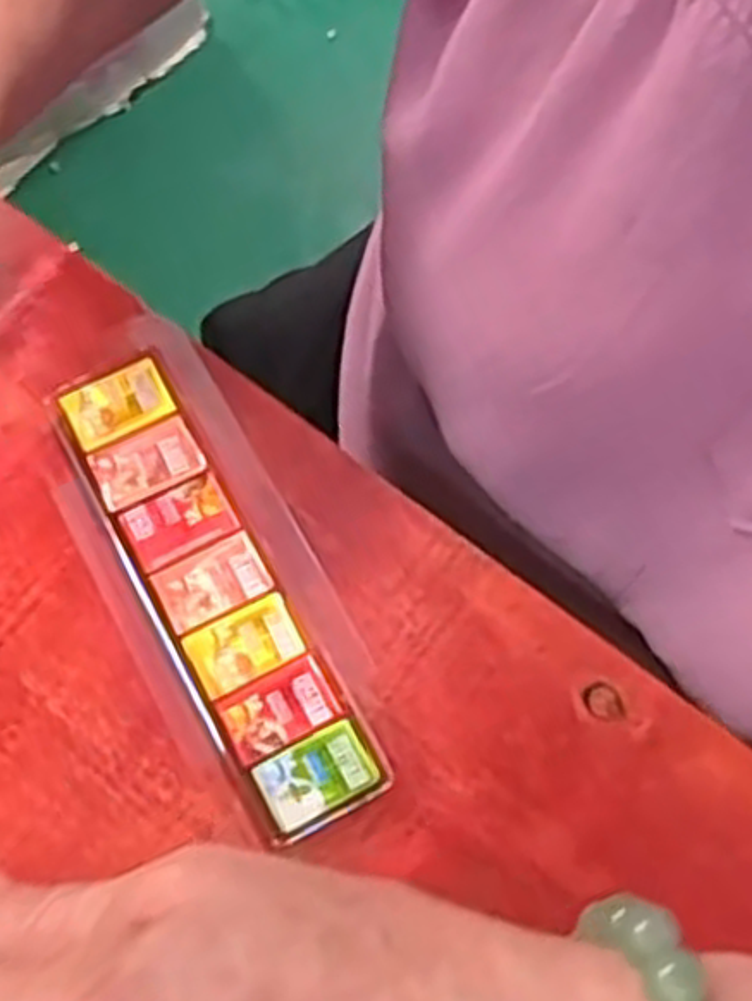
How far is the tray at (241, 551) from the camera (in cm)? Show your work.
Endpoints: (106, 368), (336, 821)
Physical span ~ 12.1 cm
Apparent span = sqrt((336 - 106)**2 + (821 - 368)**2) = 508 px
Focal length ~ 1170 px
Distance = focal length * physical span / apparent span = 1170 * 12.1 / 508 = 27.9 cm
